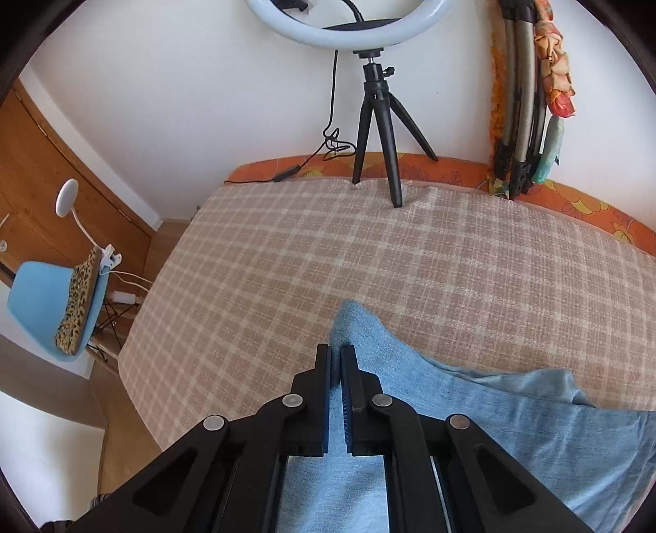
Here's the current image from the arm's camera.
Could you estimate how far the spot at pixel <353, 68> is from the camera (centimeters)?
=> That's 28.5 centimeters.
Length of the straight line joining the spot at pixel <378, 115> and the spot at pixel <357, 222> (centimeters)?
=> The distance is about 15.5 centimeters.
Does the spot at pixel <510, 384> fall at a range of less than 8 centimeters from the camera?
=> nope
